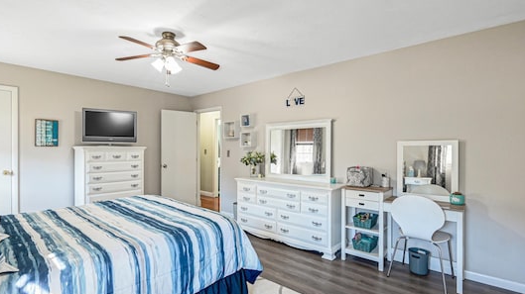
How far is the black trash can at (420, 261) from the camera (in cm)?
271.1
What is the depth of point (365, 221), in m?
3.10
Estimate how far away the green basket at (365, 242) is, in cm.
305.7
